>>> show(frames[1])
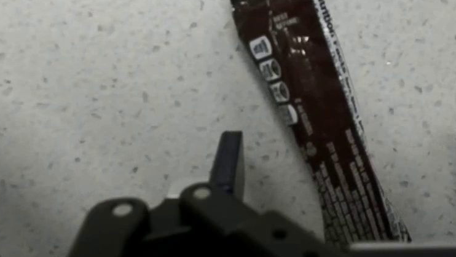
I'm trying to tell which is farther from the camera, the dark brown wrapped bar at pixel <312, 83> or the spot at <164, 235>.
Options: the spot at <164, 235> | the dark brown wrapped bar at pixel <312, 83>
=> the dark brown wrapped bar at pixel <312, 83>
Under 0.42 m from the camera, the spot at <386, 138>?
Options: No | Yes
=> Yes
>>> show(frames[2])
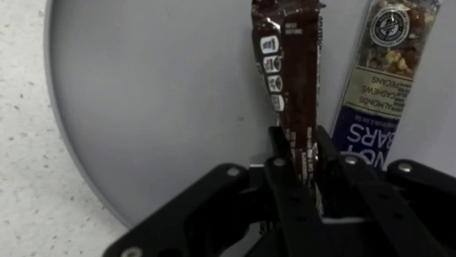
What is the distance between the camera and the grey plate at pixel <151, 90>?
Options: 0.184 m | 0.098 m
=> 0.184 m
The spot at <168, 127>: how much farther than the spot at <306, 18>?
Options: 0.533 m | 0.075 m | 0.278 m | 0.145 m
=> 0.075 m
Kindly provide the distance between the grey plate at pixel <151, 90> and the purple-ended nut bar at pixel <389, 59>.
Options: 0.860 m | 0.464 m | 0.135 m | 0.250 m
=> 0.135 m
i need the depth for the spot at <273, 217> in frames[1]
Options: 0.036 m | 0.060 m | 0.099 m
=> 0.099 m
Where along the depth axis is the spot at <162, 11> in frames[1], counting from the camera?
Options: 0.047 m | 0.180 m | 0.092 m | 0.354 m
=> 0.180 m
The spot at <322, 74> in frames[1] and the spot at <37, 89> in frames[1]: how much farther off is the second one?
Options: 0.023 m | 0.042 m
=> 0.042 m
